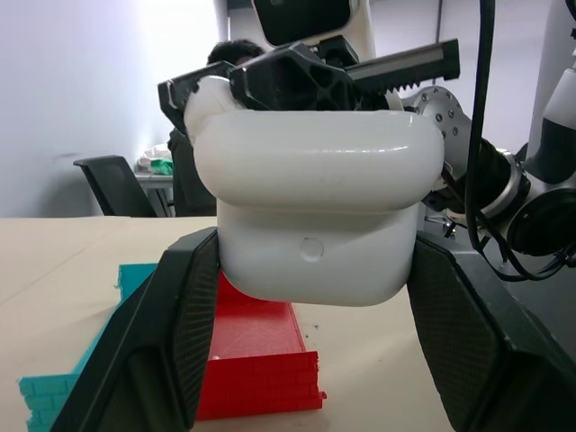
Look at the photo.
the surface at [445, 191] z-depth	27.0 cm
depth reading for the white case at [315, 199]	7.6 cm
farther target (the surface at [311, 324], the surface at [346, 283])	The surface at [311, 324]
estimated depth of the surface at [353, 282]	8.5 cm
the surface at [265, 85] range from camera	9.7 cm
